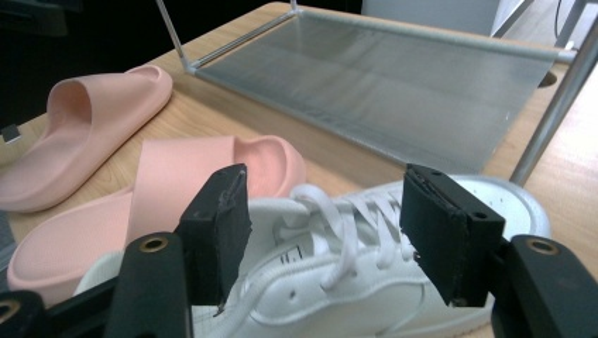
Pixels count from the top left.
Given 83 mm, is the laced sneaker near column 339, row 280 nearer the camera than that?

no

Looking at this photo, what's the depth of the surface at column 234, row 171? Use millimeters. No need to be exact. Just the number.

95

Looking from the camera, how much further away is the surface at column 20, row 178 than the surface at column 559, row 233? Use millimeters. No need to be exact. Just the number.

124

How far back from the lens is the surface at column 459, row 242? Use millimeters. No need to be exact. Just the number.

72

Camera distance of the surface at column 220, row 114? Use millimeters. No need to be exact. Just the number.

405

